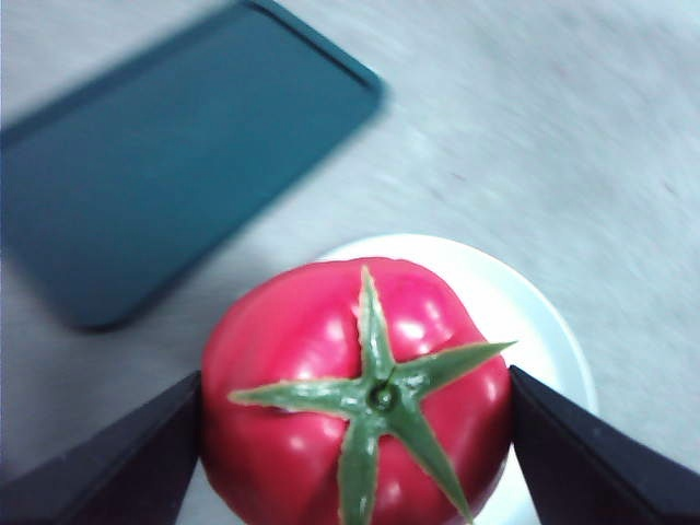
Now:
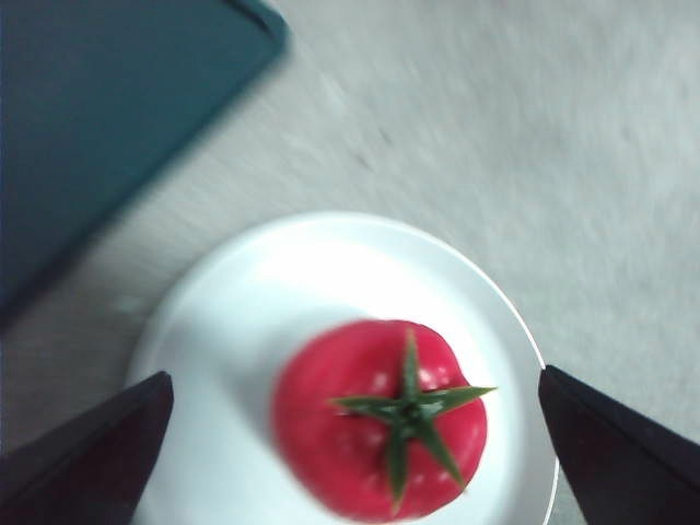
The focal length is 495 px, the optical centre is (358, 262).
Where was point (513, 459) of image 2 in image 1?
hidden
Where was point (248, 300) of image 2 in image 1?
hidden
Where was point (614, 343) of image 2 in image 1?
[649, 361]
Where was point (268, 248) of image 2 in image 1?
hidden
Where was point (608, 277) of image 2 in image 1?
[646, 305]
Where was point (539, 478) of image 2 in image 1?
hidden
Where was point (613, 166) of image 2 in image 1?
[655, 214]
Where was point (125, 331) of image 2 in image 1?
hidden
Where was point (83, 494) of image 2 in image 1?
on the gripper
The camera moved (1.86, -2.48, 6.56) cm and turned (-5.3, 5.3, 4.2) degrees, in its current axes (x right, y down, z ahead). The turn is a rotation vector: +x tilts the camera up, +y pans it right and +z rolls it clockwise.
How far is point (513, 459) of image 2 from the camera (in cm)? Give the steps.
In image 1: hidden, so can't triangulate
Depth ≈ 23.3 cm
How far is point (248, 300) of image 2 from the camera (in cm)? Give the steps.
In image 1: hidden, so can't triangulate
Depth ≈ 24.4 cm
